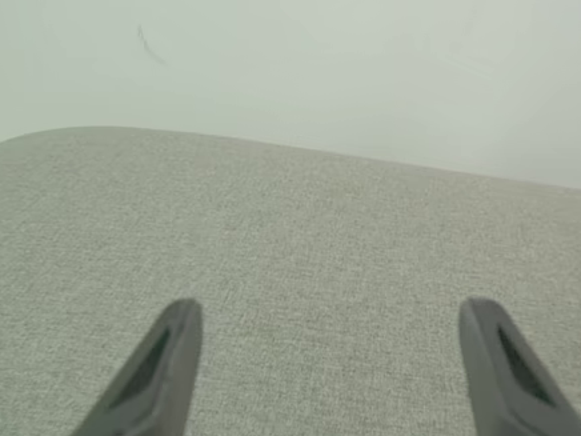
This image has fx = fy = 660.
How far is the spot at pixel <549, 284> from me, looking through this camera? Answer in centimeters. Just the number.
30
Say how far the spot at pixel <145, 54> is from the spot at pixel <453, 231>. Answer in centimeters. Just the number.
38
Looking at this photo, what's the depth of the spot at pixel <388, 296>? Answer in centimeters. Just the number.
28
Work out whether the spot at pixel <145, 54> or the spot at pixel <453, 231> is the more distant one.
spot at pixel <145, 54>
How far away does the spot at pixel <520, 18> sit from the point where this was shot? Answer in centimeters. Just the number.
54
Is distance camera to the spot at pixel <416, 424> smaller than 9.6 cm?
No.
